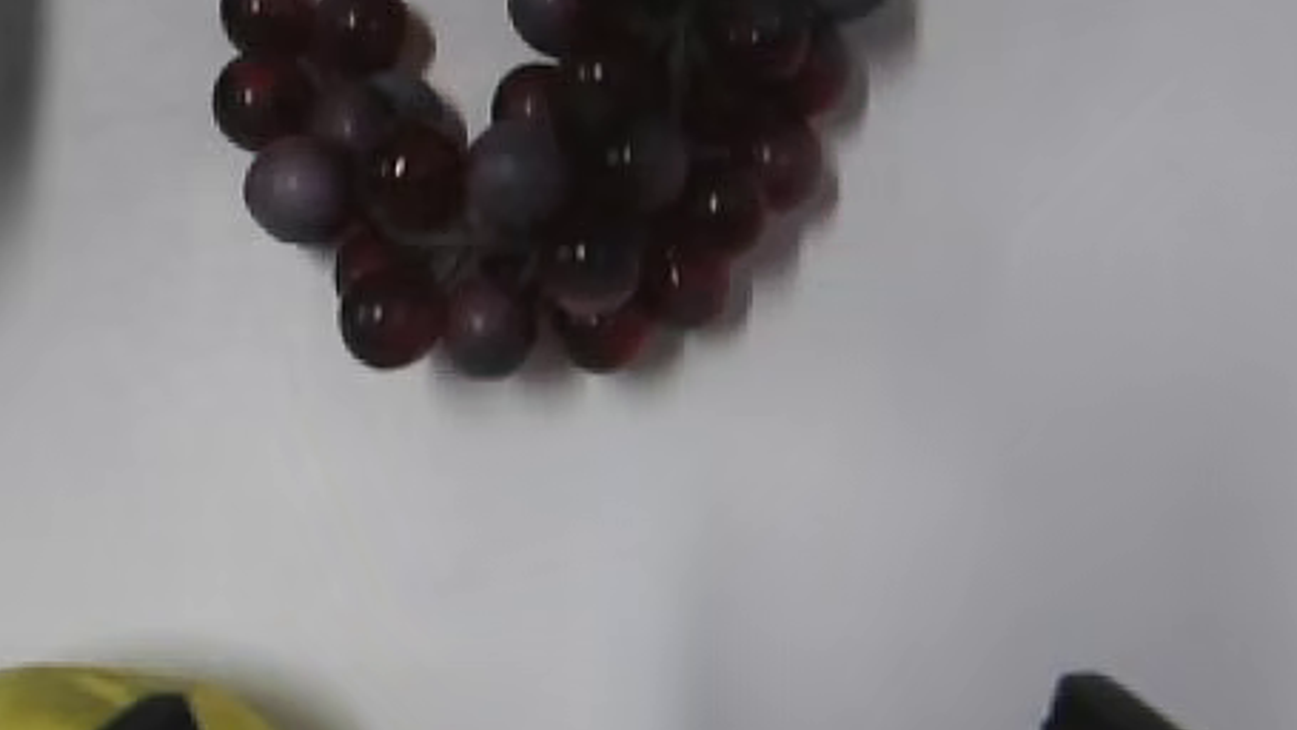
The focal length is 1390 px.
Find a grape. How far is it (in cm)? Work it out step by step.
Location: (582, 138)
Endpoints: (220, 129), (825, 129)
Size in pixels = 825 - 220 = 605 px
True size ≈ 11.7 cm
Depth = focal length · true size / size in pixels = 1390 · 11.7 / 605 = 26.9 cm
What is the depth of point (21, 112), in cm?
29.1
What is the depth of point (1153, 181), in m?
0.285
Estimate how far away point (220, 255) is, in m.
0.290
